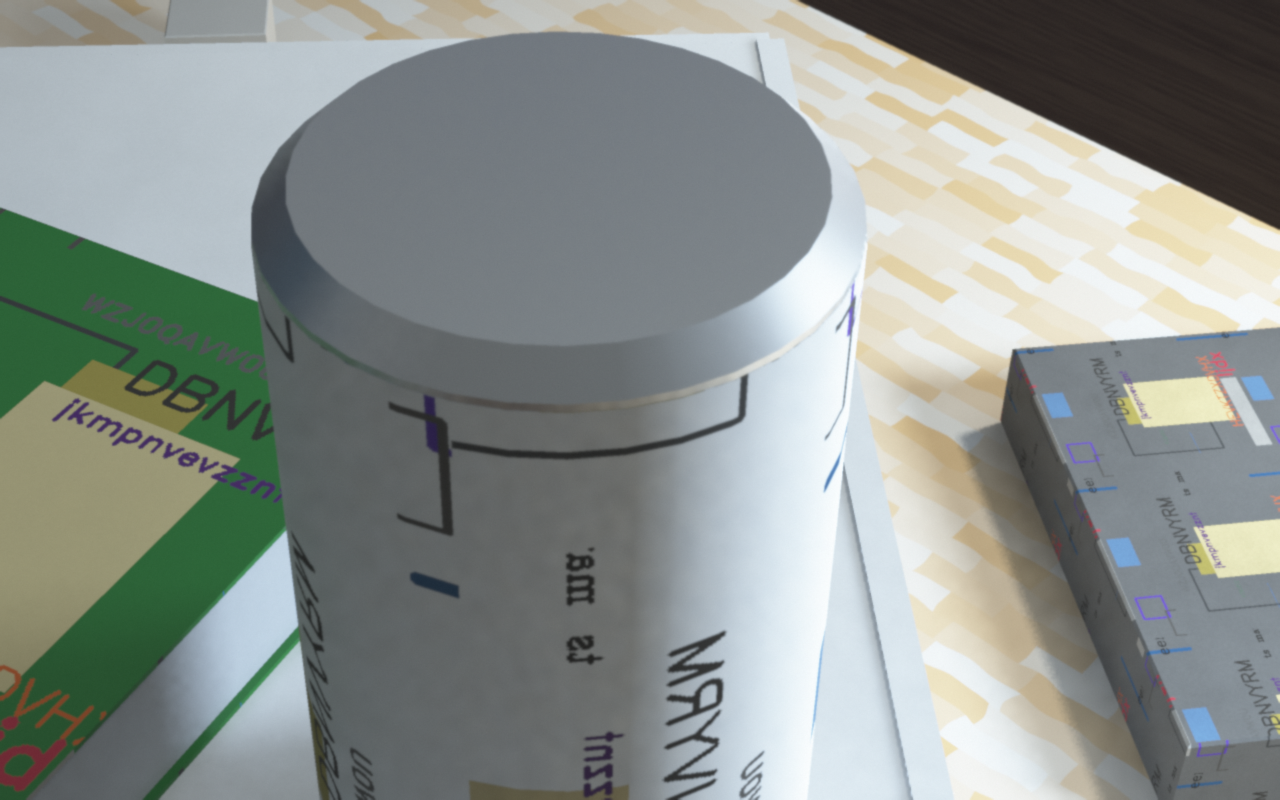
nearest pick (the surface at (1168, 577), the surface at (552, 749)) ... The surface at (552, 749)
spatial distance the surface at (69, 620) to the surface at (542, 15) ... 0.64 m
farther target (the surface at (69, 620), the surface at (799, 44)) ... The surface at (799, 44)
